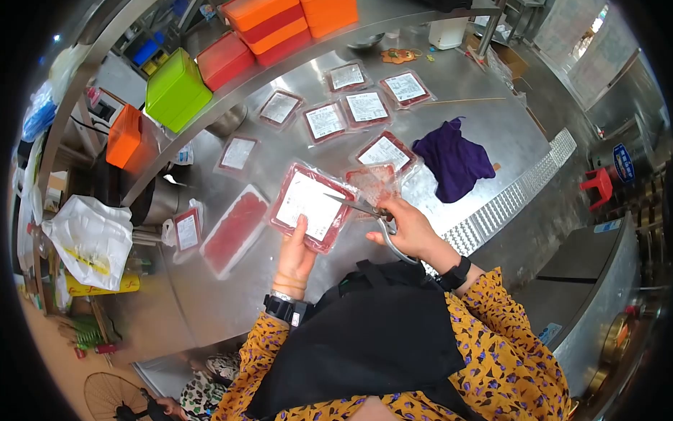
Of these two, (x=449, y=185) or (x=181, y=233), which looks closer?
(x=449, y=185)

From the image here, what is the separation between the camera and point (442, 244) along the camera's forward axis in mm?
349

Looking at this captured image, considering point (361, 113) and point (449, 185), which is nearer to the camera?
point (449, 185)

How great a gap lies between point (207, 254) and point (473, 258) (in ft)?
4.953

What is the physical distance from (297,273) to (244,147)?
473mm

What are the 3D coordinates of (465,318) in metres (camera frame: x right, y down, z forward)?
(0.138, 0.117, 0.188)

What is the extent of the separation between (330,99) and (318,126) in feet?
0.343

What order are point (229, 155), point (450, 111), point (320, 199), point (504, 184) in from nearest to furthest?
point (320, 199), point (504, 184), point (450, 111), point (229, 155)

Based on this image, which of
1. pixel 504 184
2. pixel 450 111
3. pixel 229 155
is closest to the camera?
pixel 504 184

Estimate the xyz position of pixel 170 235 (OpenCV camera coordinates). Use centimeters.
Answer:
(-61.7, 9.1, 64.6)

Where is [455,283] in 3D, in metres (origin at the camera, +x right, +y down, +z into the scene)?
(0.206, 0.127, 0.328)

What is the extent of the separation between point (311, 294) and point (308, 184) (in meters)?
0.321

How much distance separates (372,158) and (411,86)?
296 millimetres

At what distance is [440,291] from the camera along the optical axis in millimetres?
356

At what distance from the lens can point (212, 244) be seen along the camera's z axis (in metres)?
0.606

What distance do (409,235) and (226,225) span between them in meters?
0.514

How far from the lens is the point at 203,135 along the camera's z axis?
71.1 centimetres

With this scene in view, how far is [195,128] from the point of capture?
1.261ft

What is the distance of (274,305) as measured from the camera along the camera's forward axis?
36.5 centimetres

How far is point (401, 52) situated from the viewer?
65.2 centimetres

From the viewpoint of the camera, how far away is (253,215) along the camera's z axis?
589 mm

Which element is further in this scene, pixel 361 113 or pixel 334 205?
pixel 361 113

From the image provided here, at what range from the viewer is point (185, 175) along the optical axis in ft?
2.311
